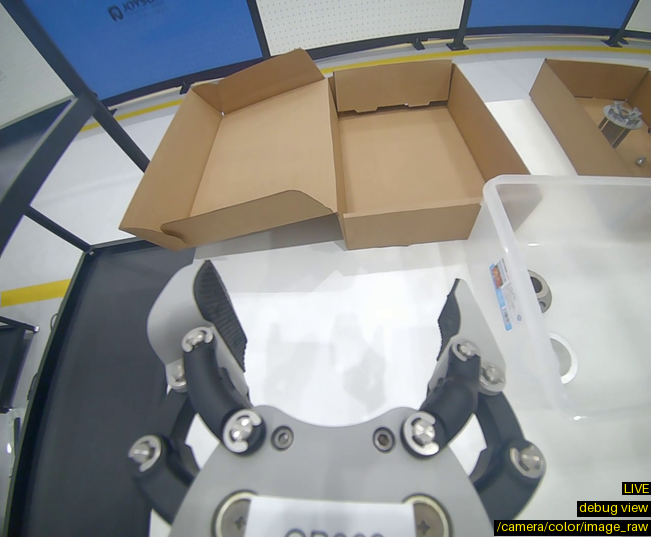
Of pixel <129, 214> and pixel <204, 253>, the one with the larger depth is pixel <204, 253>.
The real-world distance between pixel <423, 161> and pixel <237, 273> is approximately 305 mm.
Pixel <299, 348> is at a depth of 255 mm.
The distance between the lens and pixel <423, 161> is 350 mm.
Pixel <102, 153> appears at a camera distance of 1116 mm.
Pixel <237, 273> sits 304 mm from the camera.
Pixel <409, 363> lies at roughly 236 mm from the camera.
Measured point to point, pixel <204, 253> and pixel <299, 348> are 184 mm apart.
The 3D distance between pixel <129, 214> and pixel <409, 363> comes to 326 mm.
